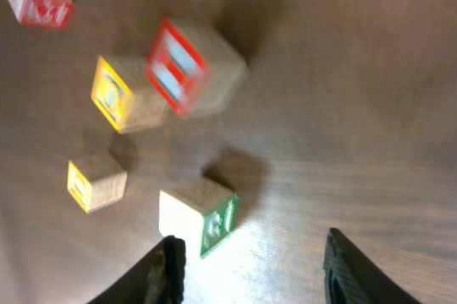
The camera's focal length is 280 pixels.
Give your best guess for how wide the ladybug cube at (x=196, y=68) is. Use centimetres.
Roughly 4.4 centimetres

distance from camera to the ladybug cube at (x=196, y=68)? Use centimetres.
Roughly 11.3 centimetres

